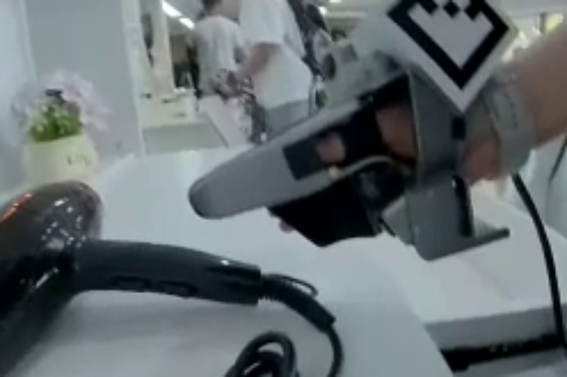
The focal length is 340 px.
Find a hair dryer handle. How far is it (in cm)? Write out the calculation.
Position in the image: (152, 268)
Endpoints: (74, 264), (263, 279)
Size in the image = √((263 - 74)² + (279 - 264)²) = 190 px
Real size ≈ 12.9 cm
Depth = focal length · real size / size in the image = 340 · 12.9 / 190 = 23.1 cm
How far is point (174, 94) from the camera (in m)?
1.495
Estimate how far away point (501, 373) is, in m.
0.299
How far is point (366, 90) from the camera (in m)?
0.152
